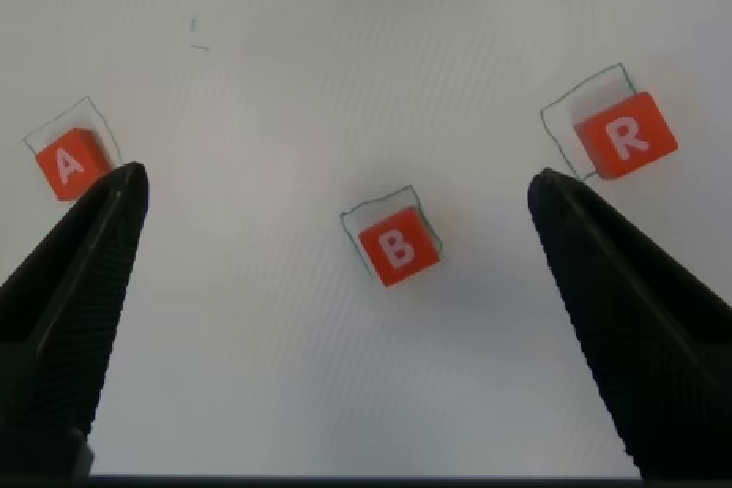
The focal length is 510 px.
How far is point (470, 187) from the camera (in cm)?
25.1
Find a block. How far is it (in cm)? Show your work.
Location: (625, 135)
Edge pixels: (612, 108), (641, 167)
Size in pixels = √((641 - 612)² + (167 - 108)²) = 66 px
Real size ≈ 2.9 cm
Distance = focal length × real size / size in pixels = 510 × 2.9 / 66 = 22.4 cm
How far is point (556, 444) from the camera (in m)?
0.249
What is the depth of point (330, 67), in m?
0.261
